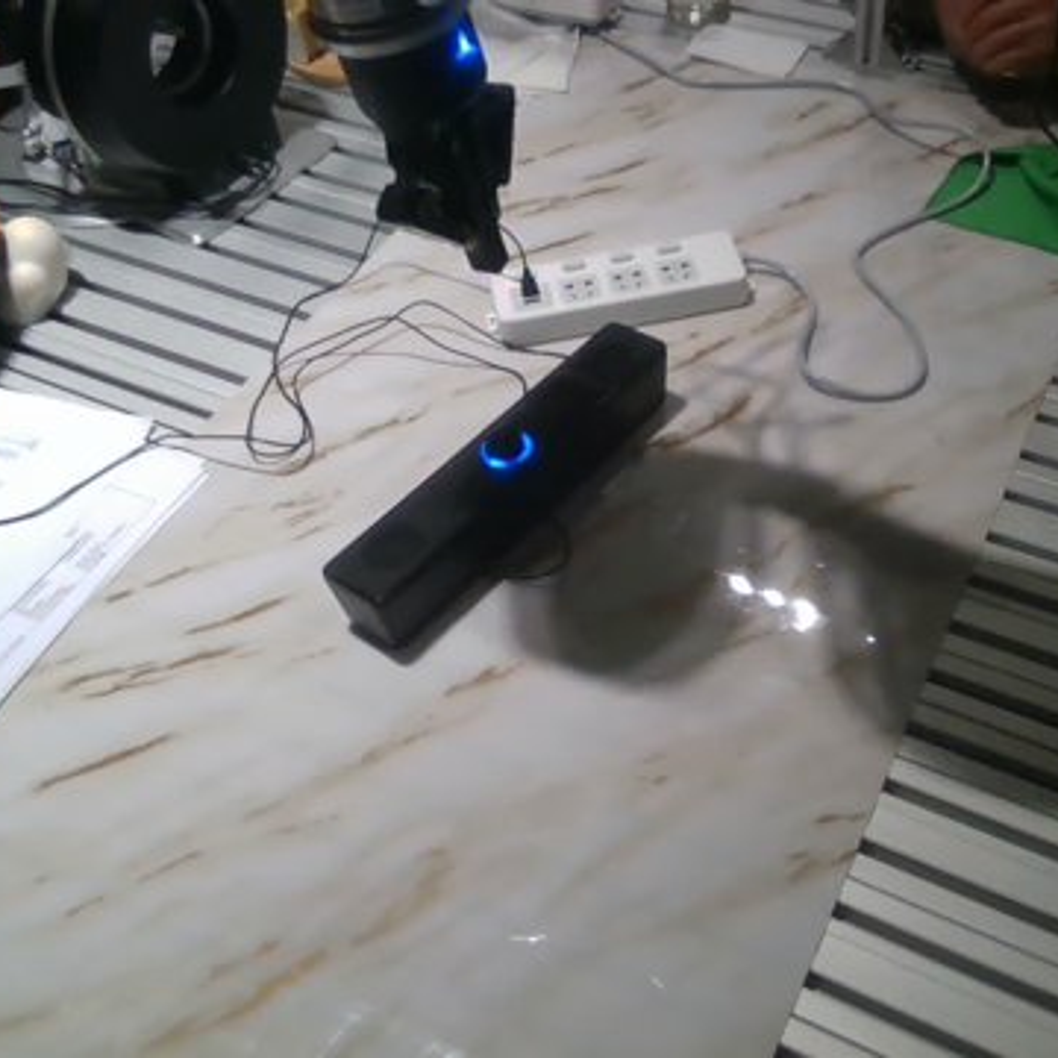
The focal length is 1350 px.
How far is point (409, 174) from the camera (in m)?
0.75
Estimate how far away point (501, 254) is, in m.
0.85
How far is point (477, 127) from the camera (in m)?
0.78
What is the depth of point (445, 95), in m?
0.72
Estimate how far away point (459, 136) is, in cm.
76.2
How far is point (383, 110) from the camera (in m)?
0.73
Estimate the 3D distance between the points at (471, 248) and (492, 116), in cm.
7.9
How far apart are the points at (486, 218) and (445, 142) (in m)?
0.08
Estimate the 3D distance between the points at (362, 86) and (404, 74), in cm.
2.9
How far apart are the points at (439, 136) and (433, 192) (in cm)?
4.4
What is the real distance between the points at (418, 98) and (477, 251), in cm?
12.1
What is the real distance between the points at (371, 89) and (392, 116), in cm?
1.7
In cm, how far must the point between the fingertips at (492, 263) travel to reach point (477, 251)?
3.0
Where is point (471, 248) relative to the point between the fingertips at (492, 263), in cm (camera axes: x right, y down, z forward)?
-0.9, -0.3, -3.0
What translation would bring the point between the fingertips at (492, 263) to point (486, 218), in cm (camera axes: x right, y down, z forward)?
-0.1, -2.2, -2.3
